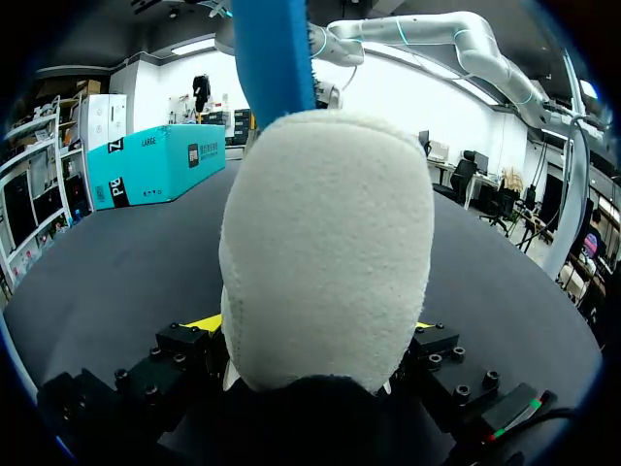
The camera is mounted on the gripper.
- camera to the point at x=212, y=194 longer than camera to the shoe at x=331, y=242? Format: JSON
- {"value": true}
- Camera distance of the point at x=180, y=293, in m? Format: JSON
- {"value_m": 0.144}
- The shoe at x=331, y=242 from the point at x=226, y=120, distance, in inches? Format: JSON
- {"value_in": 120.0}
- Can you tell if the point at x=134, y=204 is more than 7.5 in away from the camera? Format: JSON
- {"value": true}
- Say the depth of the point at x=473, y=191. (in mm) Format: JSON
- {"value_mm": 3207}
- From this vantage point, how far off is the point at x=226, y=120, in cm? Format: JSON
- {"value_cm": 235.3}
